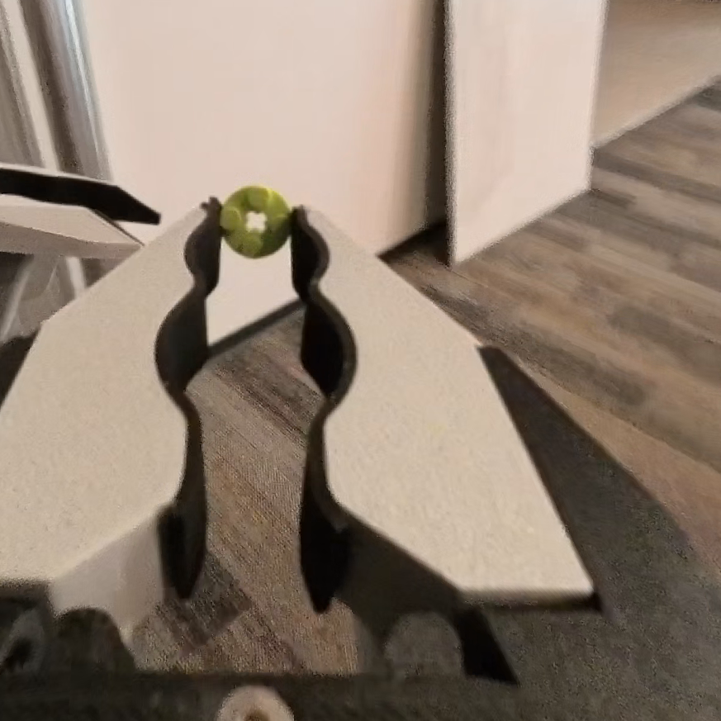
The distance from the camera to the surface at 469,381 is 0.1 m.
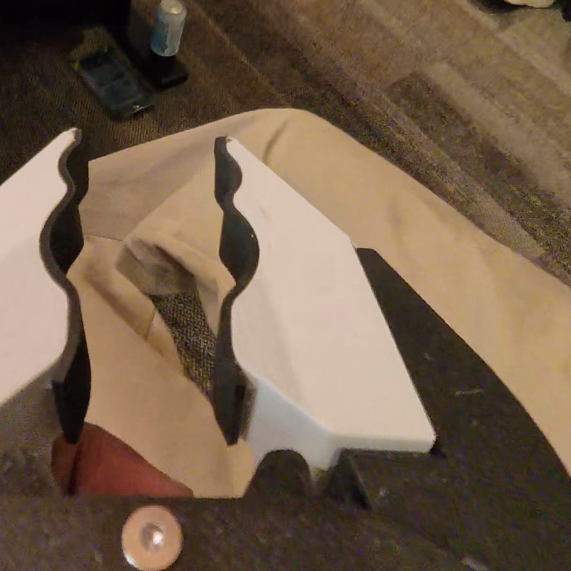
The distance from the camera to the surface at 347,115 is 1.2 m.
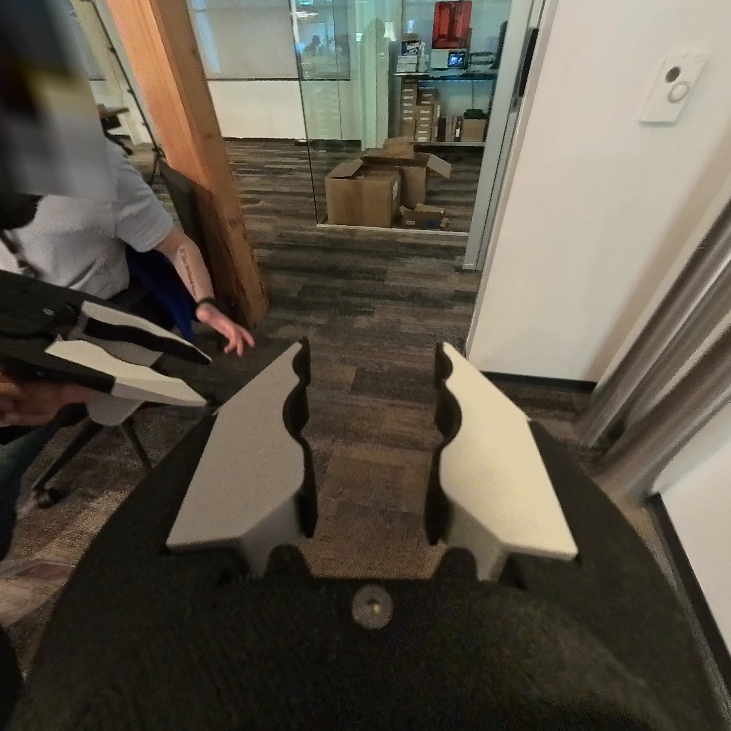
The distance from the camera to the surface at 333,126 is 3.0 m.
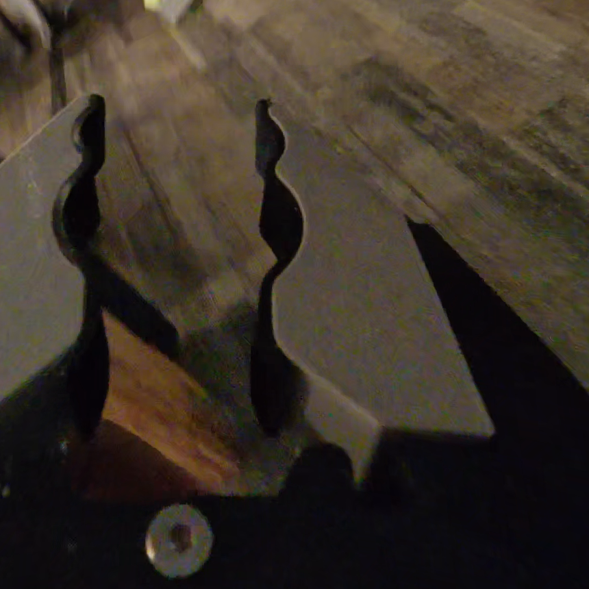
The distance from the camera to the surface at 353,49 is 1.8 m.
